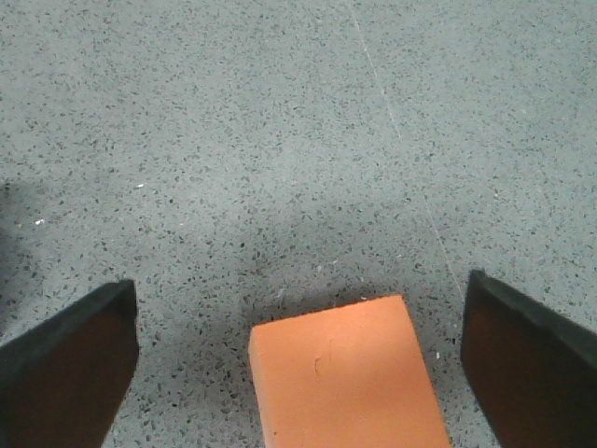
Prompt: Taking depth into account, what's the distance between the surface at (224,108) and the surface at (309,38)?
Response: Approx. 82 millimeters.

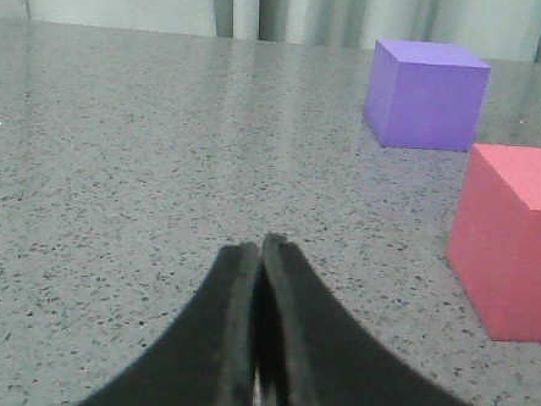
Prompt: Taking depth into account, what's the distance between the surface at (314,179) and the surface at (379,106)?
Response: Approx. 100 millimeters.

